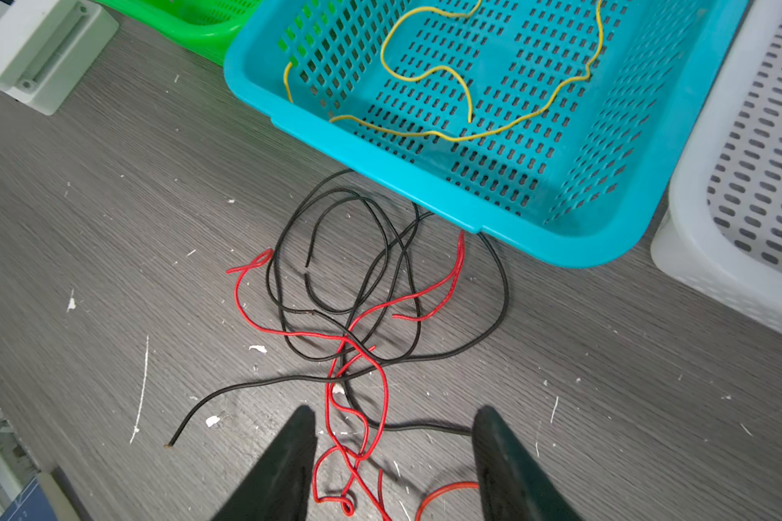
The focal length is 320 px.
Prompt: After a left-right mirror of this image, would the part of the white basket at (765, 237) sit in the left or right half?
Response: left

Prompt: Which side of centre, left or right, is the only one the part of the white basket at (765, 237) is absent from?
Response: left

